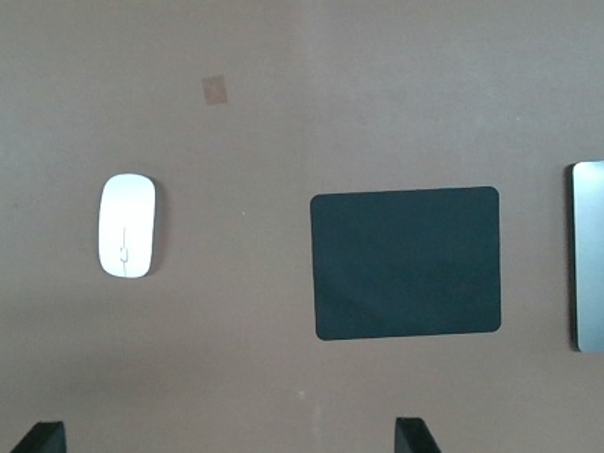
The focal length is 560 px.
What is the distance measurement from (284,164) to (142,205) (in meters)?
0.160

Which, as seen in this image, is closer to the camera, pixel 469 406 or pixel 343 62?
pixel 343 62

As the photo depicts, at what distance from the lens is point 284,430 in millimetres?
634

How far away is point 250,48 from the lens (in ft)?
1.926

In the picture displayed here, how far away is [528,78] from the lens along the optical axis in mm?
608

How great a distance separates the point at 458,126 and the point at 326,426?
365 millimetres

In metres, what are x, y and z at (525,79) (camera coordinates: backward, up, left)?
(-0.608, 0.158, -0.239)

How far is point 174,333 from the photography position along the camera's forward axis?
615 millimetres

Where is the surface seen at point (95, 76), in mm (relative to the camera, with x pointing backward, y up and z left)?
(-581, 161, 222)

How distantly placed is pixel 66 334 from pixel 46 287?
0.189 ft

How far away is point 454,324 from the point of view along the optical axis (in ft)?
2.076

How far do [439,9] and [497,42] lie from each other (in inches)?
2.79

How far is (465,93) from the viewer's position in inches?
23.85

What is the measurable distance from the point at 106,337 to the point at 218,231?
17.4 centimetres

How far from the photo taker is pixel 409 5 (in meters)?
0.592

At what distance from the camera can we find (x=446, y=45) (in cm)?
59.9

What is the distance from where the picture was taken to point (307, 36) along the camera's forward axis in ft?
1.932

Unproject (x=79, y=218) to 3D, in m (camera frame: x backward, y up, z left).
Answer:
(-0.596, 0.009, 0.245)

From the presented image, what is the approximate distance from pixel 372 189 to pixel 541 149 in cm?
18.9

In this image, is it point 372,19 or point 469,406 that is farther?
point 469,406

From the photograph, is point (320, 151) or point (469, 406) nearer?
point (320, 151)
